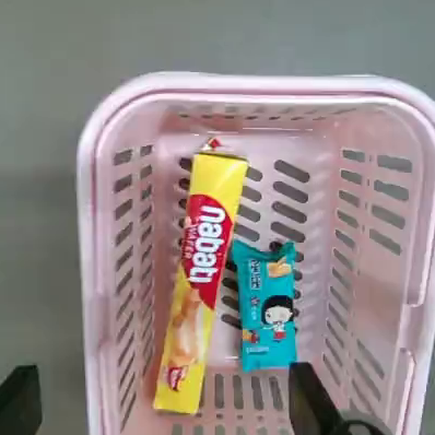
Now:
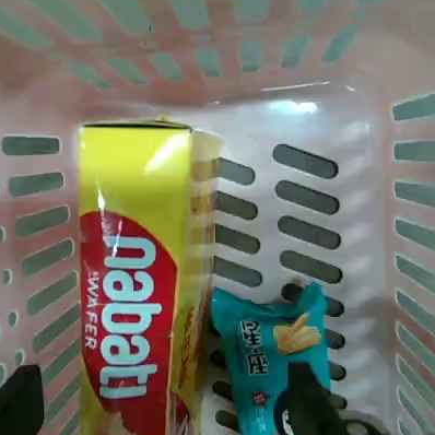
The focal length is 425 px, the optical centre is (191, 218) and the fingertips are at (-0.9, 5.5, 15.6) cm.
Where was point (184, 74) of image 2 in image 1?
[234, 118]
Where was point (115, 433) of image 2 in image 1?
[194, 299]
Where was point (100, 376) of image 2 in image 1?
[190, 271]
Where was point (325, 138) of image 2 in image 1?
[304, 159]
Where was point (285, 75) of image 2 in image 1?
[287, 124]
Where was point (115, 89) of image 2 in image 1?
[190, 118]
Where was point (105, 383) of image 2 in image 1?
[193, 274]
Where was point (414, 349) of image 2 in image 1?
[339, 279]
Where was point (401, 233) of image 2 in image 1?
[339, 216]
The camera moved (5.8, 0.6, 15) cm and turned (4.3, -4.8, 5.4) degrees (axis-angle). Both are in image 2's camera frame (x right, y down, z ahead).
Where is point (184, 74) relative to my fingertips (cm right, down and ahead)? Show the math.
In image 1: (234, 118)
Lens distortion: small
Without the rotation = (234, 118) rotated by (-4.3, 4.8, -5.4) degrees = (261, 145)
Disparity in x = 261 − 184 = 77 px
Pixels from centre = 261 − 191 = 70 px
Depth = (focal length × move right − pixels from centre × move ahead) ÷ disparity = (425 × 5.8 − 70 × 15) ÷ 77 = (2465 − 1050) ÷ 77 = 1415 ÷ 77 = 18.4 cm
Right of the camera = (x − centre x) × depth ÷ focal length = (184 − 191) × 18.4 ÷ 425 = -0.3 cm
Down from the camera = (y − centre y) × depth ÷ focal length = (74 − 218) × 18.4 ÷ 425 = -6.2 cm
Offset = (right, down, depth) − fingertips = (-0.3, -6.2, 18.4) − (-0.9, 5.5, 15.6) = (0.6, -11.7, 2.8) cm
Is that point where the fingertips would close? no
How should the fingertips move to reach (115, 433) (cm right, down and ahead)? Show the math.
In image 1: (194, 299)
Lens distortion: small
Without the rotation = (194, 299) rotated by (-4.3, 4.8, -5.4) degrees = (239, 331)
Disparity in x = 239 − 115 = 124 px
Pixels from centre = 239 − 191 = 48 px
Depth = (focal length × move right − pixels from centre × move ahead) ÷ disparity = (425 × 5.8 − 48 × 15) ÷ 124 = (2465 − 720) ÷ 124 = 1745 ÷ 124 = 14.1 cm
Right of the camera = (x − centre x) × depth ÷ focal length = (115 − 191) × 14.1 ÷ 425 = -2.5 cm
Down from the camera = (y − centre y) × depth ÷ focal length = (433 − 218) × 14.1 ÷ 425 = 7.1 cm
Offset = (right, down, depth) − fingertips = (-2.5, 7.1, 14.1) − (-0.9, 5.5, 15.6) = (-1.6, 1.6, -1.5) cm
Is that point where the fingertips would close? maybe
